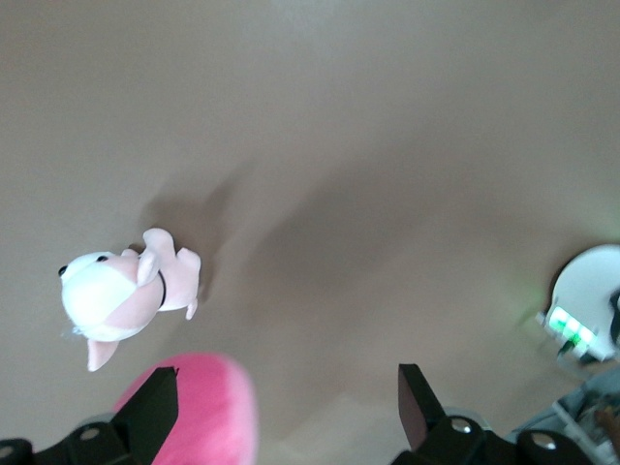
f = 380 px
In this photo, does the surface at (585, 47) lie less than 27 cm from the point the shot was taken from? no
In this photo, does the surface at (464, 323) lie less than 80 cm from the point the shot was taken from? yes
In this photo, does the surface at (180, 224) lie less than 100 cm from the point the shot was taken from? yes
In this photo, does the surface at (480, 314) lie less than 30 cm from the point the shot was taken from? no
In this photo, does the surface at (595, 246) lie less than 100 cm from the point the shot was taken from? yes
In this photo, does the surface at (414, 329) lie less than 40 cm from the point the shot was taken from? no
